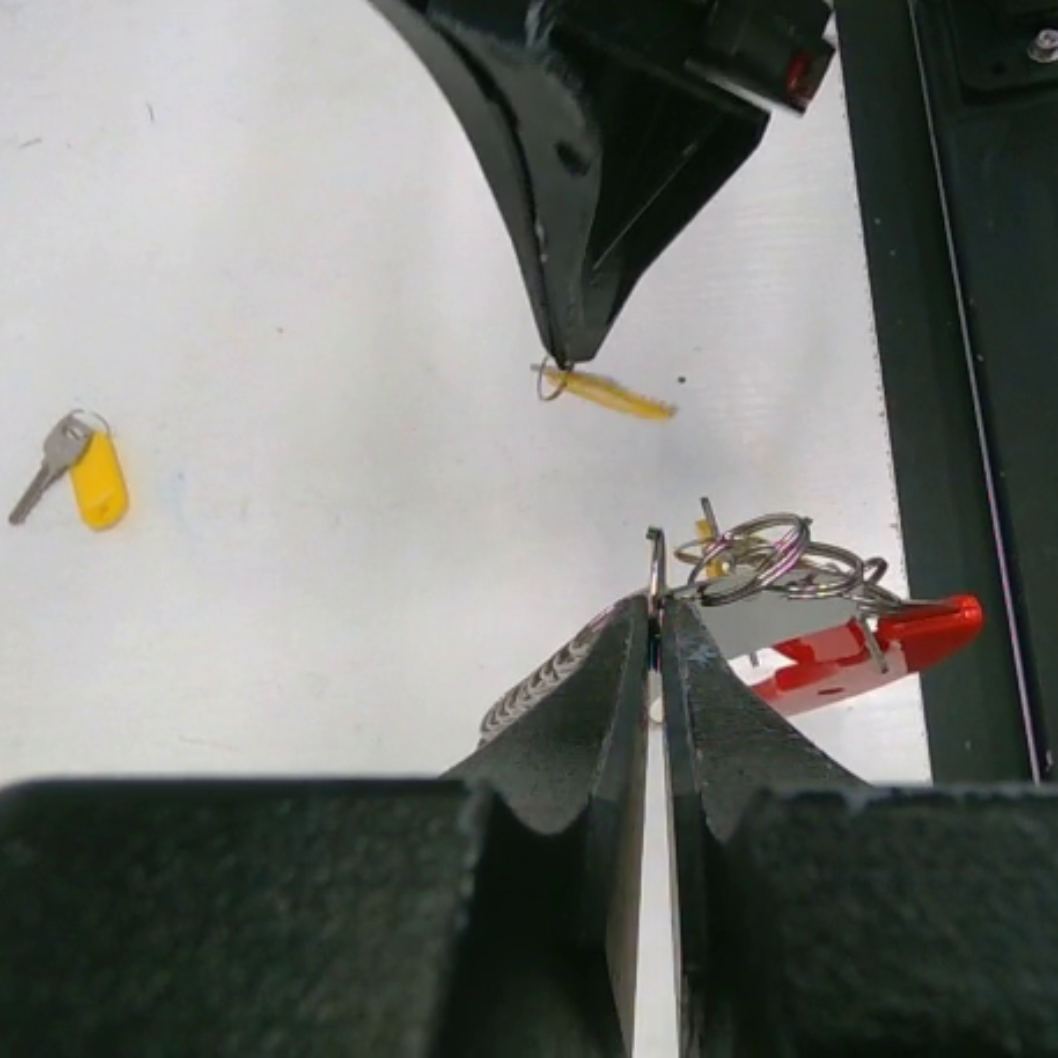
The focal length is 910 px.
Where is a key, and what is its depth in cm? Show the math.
Location: (65, 445)
Edge pixels: (12, 524), (80, 422)
Size in pixels = sqrt((80 - 12)^2 + (524 - 422)^2) = 123 px
Real size ≈ 5.3 cm
Distance = focal length * real size / size in pixels = 910 * 5.3 / 123 = 39.2 cm
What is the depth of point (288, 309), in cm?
40.8
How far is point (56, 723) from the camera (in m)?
0.363
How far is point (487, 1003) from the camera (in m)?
0.034
